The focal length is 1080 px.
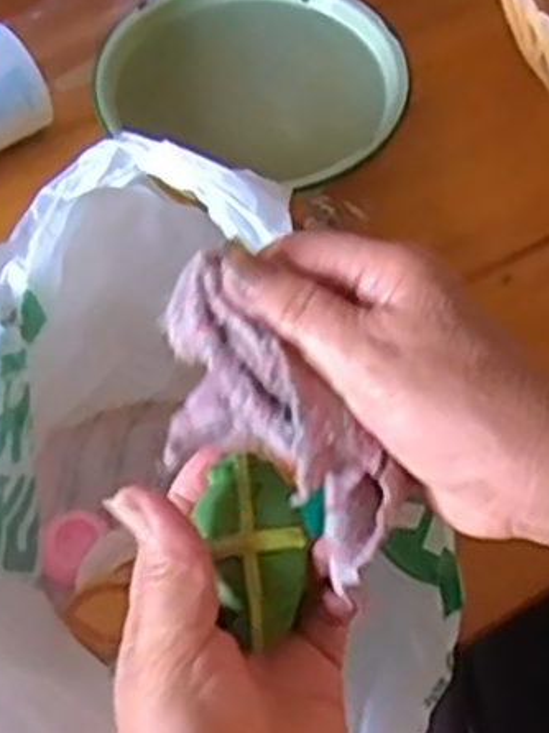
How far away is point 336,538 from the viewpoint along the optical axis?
1.155ft

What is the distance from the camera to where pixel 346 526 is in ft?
1.158

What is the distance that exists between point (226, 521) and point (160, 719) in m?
0.071

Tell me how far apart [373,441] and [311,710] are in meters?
0.096

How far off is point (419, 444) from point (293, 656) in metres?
0.098

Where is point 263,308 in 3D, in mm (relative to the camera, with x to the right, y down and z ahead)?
(-4, -19, 349)

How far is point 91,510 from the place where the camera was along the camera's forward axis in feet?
1.677

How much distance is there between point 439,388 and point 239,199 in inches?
6.53

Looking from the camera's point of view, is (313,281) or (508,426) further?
(313,281)

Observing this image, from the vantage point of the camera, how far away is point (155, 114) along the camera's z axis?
717mm

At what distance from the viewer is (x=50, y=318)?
44.0cm

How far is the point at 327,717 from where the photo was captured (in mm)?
371

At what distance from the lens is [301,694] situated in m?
0.373

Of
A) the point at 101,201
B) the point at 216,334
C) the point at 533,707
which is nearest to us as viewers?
the point at 216,334

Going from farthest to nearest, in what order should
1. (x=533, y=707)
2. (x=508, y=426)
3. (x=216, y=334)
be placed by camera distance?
(x=533, y=707)
(x=216, y=334)
(x=508, y=426)

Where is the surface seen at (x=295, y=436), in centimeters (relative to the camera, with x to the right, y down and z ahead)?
(0.6, 2.1, 33.9)

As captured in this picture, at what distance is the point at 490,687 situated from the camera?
0.603 metres

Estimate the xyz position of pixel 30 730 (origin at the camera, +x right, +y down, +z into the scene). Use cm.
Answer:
(-8.9, 13.2, 40.3)

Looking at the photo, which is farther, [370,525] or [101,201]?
[101,201]

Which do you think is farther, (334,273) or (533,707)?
(533,707)

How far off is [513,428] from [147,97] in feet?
1.530

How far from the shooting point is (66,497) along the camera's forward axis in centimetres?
51.4

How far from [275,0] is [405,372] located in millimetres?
381
